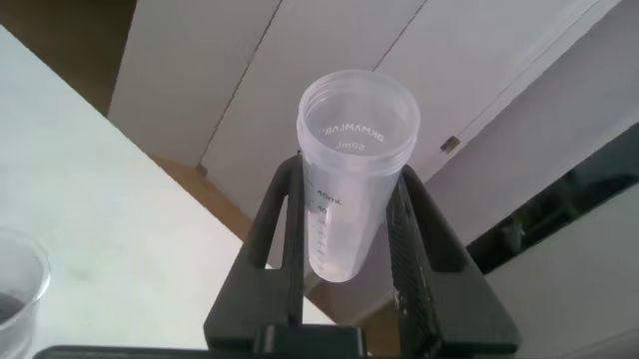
> Quick one: the spot at pixel (x=462, y=303) or the spot at pixel (x=96, y=208), which is farther out from the camera? Format: JSON
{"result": "spot at pixel (x=96, y=208)"}
> Compute the depth of the spot at pixel (x=354, y=63) in camera coordinates. Give it in centimeters. Format: JSON
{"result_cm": 104.8}
> What depth would a depth sensor at the camera report for the spot at pixel (x=306, y=42)? Give it in centimeters. Format: JSON
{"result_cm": 109.4}
> Camera distance of the spot at pixel (x=129, y=236)? Give it in centimeters. Format: JSON
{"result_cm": 37.3}
> For the log: distance between the spot at pixel (x=184, y=319) and the spot at pixel (x=96, y=208)? Give it in centimeters. Format: JSON
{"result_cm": 16.5}
> In the actual world, the spot at pixel (x=99, y=86) is how far from the spot at pixel (x=462, y=303)? Give it in centimeters. Format: JSON
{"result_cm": 199.0}
